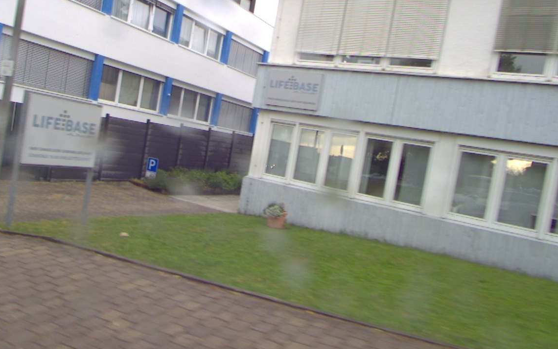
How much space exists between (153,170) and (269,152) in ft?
12.7

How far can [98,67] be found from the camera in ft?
58.0

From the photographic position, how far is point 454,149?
11456 mm

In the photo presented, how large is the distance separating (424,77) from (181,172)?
8481mm

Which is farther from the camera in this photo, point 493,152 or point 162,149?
point 162,149

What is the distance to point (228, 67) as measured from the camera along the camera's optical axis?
84.5 ft

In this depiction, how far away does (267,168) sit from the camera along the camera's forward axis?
13653 mm

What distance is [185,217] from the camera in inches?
427

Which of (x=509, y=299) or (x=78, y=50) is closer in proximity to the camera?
(x=509, y=299)

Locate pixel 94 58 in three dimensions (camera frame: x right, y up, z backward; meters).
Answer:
(-7.04, 4.25, -17.56)

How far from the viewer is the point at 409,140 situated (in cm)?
1183

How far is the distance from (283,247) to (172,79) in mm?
15038

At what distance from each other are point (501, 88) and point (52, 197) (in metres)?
9.94

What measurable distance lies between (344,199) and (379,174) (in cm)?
951

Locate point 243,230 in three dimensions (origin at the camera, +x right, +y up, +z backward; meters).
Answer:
(-0.74, -1.09, -9.82)

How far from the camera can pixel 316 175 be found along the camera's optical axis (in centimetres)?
1301

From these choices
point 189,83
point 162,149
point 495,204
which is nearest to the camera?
point 495,204

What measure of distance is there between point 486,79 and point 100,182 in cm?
1027

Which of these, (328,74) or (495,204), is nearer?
(495,204)

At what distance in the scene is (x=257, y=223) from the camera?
1196 cm

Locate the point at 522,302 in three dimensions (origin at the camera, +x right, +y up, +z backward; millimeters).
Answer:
(3302, -1697, -7263)

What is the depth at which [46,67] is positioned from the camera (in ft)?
51.8

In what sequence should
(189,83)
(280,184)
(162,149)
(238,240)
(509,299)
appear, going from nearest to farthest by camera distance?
(509,299), (238,240), (280,184), (162,149), (189,83)
